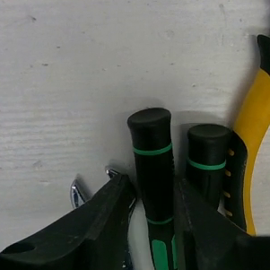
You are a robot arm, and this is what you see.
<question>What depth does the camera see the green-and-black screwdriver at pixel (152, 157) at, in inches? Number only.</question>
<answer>5.4</answer>
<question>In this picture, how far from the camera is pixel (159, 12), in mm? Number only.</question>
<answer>134</answer>
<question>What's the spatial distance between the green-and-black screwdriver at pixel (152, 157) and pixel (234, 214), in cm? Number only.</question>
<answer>4.6</answer>
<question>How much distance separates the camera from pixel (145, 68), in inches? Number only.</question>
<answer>5.6</answer>
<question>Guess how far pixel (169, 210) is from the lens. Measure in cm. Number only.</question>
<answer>15.0</answer>
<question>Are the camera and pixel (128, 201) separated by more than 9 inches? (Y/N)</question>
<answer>N</answer>
